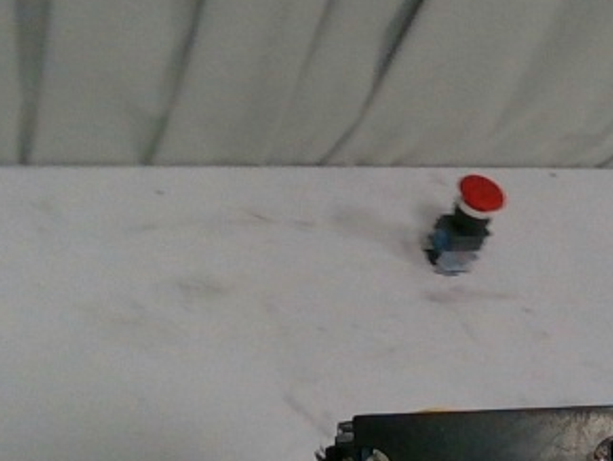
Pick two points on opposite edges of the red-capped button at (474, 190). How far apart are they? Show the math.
True size ~ 3.5 cm
Edge pixels: (459, 183), (502, 205)
Size in the image = sqrt((502 - 459)**2 + (205 - 183)**2) = 48 px
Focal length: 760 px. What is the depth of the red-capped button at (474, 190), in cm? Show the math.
Depth = focal length * true size / size in the image = 760 * 3.5 / 48 = 55.4 cm
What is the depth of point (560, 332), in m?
0.601
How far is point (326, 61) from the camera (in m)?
0.526
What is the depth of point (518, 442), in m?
0.089
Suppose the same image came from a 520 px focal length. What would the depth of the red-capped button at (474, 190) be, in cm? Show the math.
Depth = focal length * true size / size in the image = 520 * 3.5 / 48 = 37.9 cm
